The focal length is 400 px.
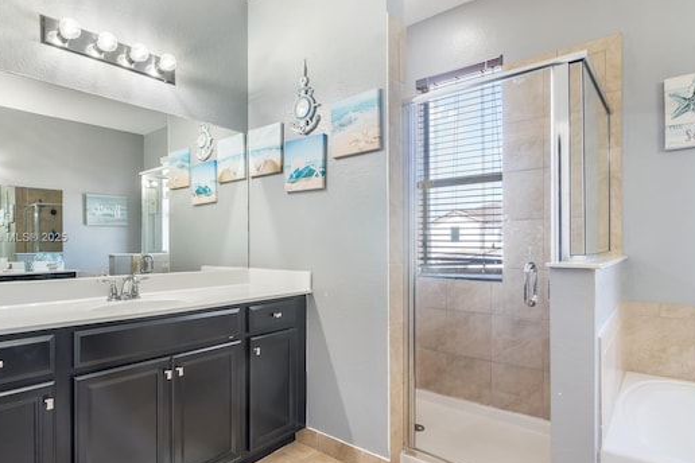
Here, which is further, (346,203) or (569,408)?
(346,203)

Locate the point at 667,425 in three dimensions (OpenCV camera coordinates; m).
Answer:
(1.51, 0.92, 1.95)

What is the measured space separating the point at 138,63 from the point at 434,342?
2.59 metres

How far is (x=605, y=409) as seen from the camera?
5.34 feet

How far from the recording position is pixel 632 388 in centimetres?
204

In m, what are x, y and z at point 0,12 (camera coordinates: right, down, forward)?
(-1.53, -0.97, 1.68)

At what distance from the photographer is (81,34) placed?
1935mm

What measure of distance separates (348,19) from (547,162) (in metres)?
1.43

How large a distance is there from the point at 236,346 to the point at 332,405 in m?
0.70

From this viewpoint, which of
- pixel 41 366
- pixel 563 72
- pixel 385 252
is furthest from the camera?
pixel 385 252

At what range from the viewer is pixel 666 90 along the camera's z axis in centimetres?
216

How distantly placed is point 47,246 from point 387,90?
6.15 feet

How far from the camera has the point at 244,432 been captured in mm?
2013

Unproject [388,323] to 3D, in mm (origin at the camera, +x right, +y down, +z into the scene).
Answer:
(209, 483, 2079)

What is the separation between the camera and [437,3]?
289 cm

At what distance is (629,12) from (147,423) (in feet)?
10.5

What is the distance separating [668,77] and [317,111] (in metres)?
1.86

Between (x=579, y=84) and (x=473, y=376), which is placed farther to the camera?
(x=473, y=376)

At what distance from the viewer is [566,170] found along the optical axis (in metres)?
1.66

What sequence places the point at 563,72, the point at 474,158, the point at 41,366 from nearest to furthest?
the point at 41,366, the point at 563,72, the point at 474,158

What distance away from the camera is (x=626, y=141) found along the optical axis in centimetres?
227

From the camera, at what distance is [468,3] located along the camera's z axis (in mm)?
2900

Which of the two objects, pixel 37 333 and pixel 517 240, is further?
pixel 517 240
